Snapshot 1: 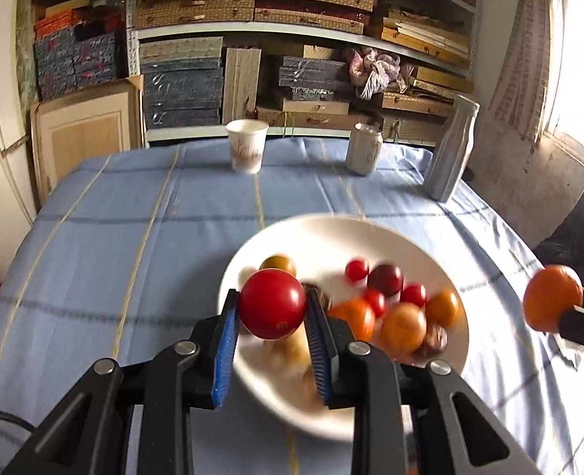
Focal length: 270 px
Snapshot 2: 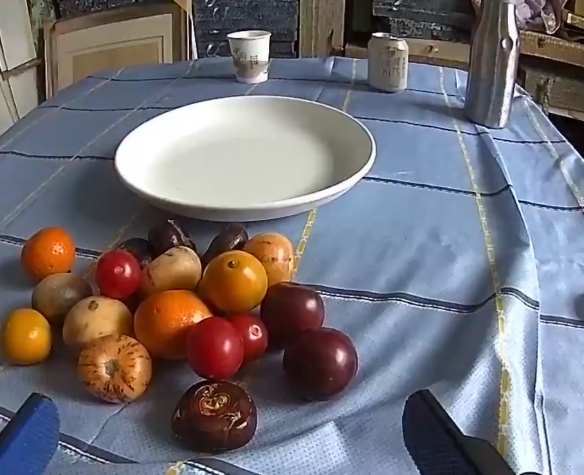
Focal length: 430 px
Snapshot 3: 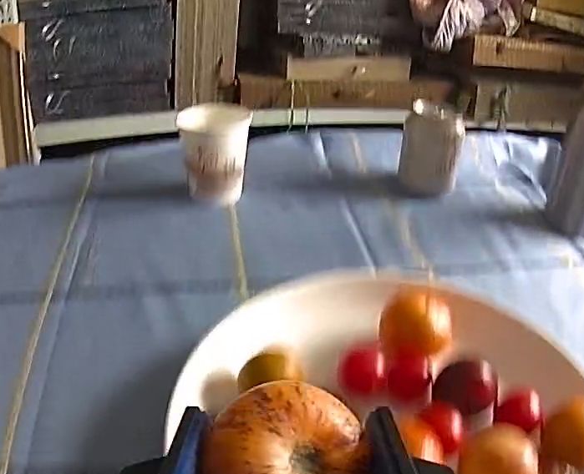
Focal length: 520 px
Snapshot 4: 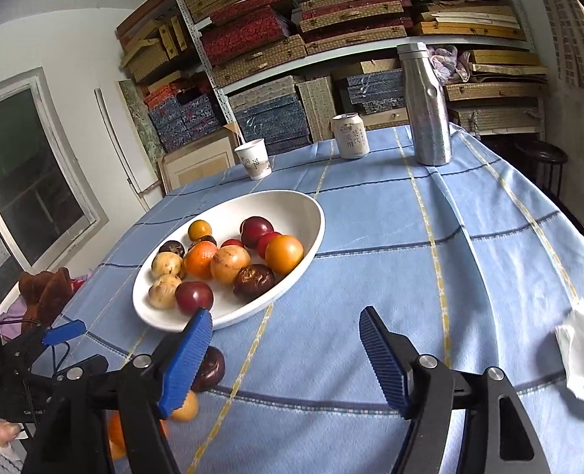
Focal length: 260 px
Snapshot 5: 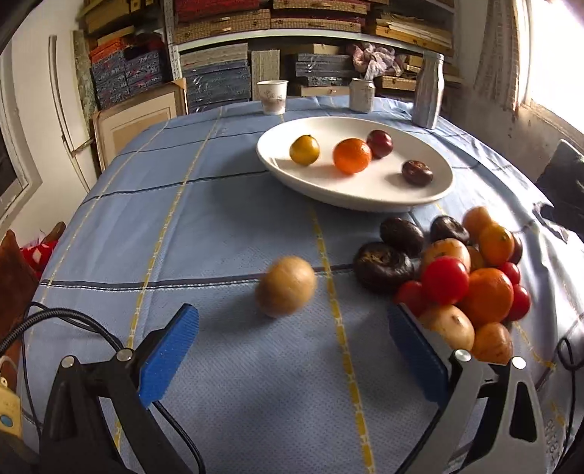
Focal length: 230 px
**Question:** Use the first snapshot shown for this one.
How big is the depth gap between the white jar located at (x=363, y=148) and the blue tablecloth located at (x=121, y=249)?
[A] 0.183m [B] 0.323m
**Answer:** [A] 0.183m

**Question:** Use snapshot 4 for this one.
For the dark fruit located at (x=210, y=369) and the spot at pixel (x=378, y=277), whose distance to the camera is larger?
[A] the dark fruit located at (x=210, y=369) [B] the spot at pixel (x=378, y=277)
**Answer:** [B] the spot at pixel (x=378, y=277)

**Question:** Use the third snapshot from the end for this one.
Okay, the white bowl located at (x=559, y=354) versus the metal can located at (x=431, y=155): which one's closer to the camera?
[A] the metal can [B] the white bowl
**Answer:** [B] the white bowl

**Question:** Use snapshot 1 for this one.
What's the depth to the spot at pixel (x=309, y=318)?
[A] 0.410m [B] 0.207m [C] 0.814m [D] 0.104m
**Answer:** [D] 0.104m

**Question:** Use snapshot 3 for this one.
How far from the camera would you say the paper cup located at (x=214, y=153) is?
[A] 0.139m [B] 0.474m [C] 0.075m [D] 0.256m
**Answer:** [B] 0.474m

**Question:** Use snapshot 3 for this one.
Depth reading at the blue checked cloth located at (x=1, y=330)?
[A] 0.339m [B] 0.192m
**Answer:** [A] 0.339m

